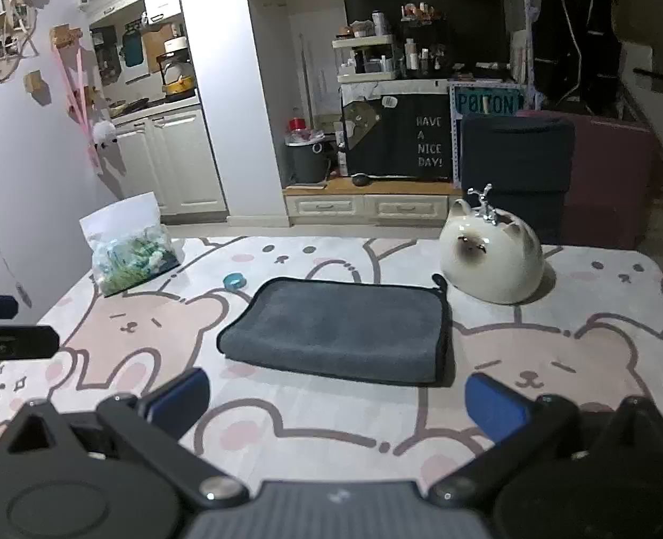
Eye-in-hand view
Prompt: Compute the depth of the surface at x=267, y=117 in camera coordinates. Answer in meters.
Response: About 2.17m.

Prompt: Compute the depth of the surface at x=102, y=211 in camera coordinates. Answer in meters.
Response: About 0.71m.

Prompt: Compute the depth of the surface at x=133, y=171 in camera coordinates. Answer in meters.
Response: About 2.67m.

Prompt: Compute the depth of the surface at x=416, y=122 in camera coordinates. Answer in meters.
Response: About 2.05m.

Prompt: Compute the depth of the surface at x=444, y=310 in camera coordinates. Answer in meters.
Response: About 0.54m.

Prompt: Compute the depth of the surface at x=548, y=15 in camera coordinates. Answer in meters.
Response: About 1.39m.

